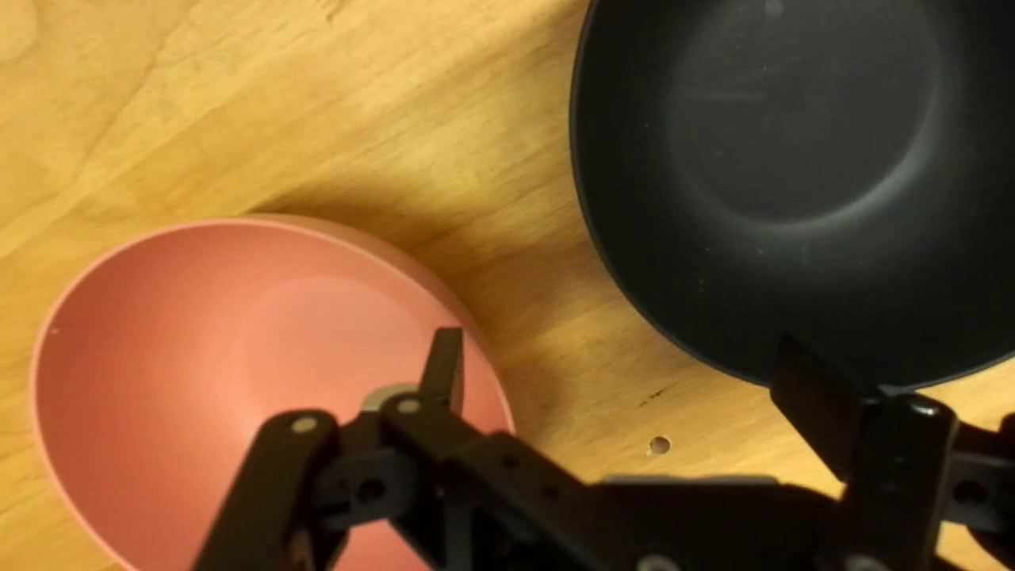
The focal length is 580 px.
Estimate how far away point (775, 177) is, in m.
0.224
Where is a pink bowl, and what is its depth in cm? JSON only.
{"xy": [198, 341], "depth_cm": 25.5}
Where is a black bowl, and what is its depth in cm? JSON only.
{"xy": [793, 262], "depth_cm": 23.0}
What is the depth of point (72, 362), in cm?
21.5
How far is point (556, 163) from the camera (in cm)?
22.9
